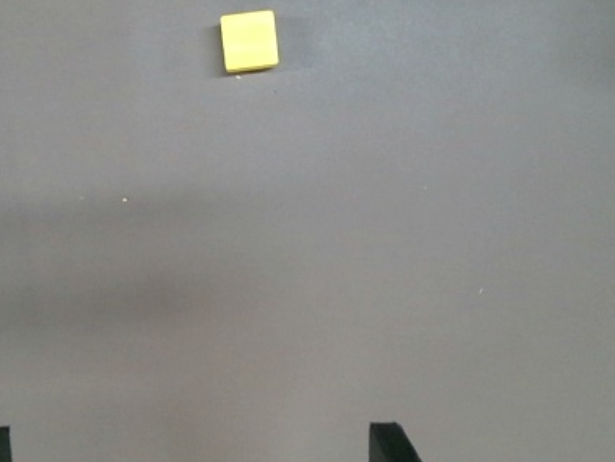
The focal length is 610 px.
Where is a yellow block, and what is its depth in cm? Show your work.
Location: (247, 32)
Edges: (246, 13), (252, 70)
Size in the image = √((252 − 246)² + (70 − 13)²) = 57 px
Actual size ≈ 5.1 cm
Distance from the camera = focal length × actual size / size in the image = 610 × 5.1 / 57 = 54.6 cm
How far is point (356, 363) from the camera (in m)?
0.665
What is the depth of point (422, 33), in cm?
60.1
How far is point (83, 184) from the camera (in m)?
0.634
